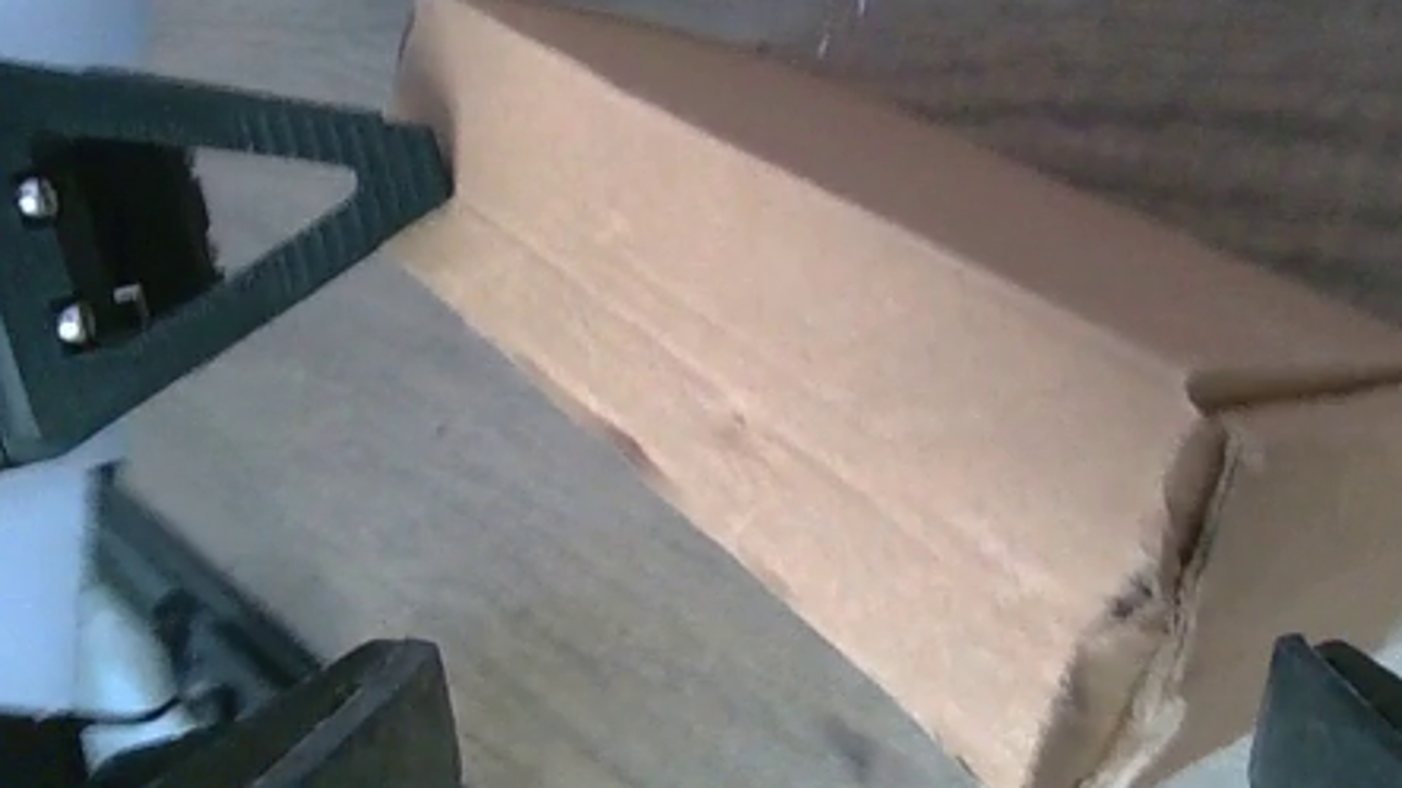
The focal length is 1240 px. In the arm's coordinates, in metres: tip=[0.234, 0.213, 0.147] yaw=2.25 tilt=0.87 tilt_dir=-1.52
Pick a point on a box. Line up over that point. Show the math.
Box: pixel (1026, 441)
Where the gripper would land: (1163, 608)
Error right in the image ≈ -0.015 m
Error up in the image ≈ 0.016 m
Image right, in the arm's axes = (cos(yaw), sin(yaw)) = (cos(2.25), sin(2.25)) = (-0.628, 0.778)
Image up, in the arm's axes = (-sin(yaw), cos(yaw)) = (-0.778, -0.628)
Move = error right × image right + error up × image up = -0.015 × (-0.628, 0.778) + 0.016 × (-0.778, -0.628) = (-0.003, -0.022) m
Goal = tip + move = (0.234, 0.213) + (-0.003, -0.022) = (0.231, 0.191) m
Distance to move = √((-0.003)² + (-0.022)²) = 0.022 m
Already lined up (within 0.02 m)? 0.022 ≥ 0.02, so no
